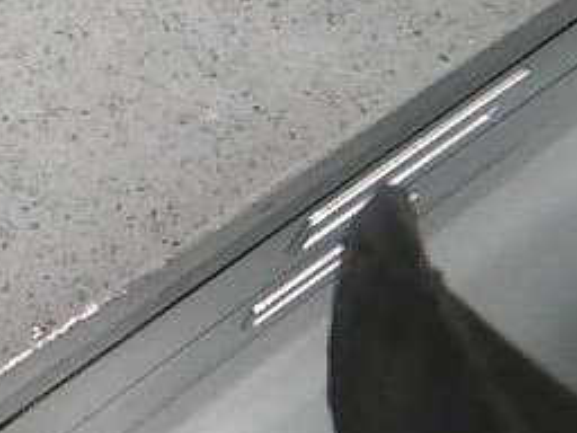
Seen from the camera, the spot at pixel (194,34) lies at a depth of 13.9 inches.
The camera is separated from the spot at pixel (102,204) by 13.1 inches.
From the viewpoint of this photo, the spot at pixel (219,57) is 13.9 inches away.
